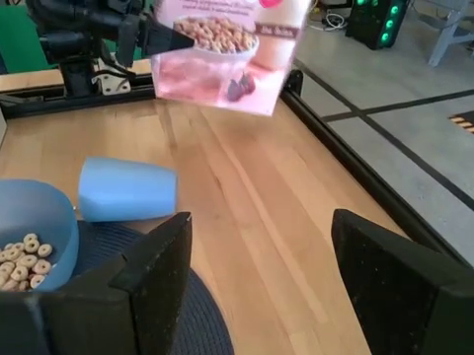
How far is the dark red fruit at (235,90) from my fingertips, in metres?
0.404 m
